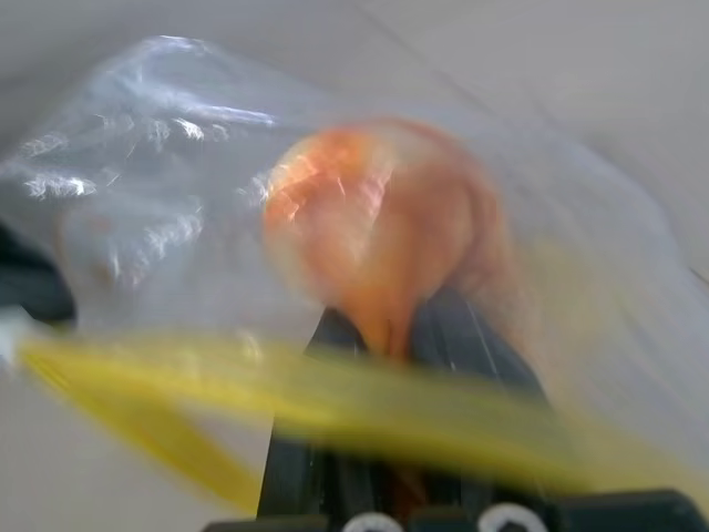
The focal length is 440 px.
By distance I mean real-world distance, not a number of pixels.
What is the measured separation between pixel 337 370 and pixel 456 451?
0.03 m

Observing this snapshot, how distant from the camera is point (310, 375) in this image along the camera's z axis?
85 millimetres

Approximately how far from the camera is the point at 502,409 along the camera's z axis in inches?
2.89

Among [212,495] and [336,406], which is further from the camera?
[212,495]

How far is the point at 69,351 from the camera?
113 millimetres

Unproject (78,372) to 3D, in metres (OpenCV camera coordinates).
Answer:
(-0.068, 0.028, 0.109)

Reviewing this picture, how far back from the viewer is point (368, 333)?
0.09m

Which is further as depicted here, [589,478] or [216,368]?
[216,368]

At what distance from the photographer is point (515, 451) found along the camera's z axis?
64mm

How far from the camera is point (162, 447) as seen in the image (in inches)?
4.81

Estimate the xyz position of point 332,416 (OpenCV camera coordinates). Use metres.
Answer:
(-0.003, 0.026, 0.074)

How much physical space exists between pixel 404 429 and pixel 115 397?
85 mm

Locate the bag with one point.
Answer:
[166, 154]

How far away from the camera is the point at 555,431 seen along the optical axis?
0.242 ft

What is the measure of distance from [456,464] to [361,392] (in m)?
0.02

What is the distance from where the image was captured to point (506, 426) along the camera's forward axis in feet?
0.23

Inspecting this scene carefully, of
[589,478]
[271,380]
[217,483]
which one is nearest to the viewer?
[589,478]

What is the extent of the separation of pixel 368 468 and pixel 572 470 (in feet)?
0.10
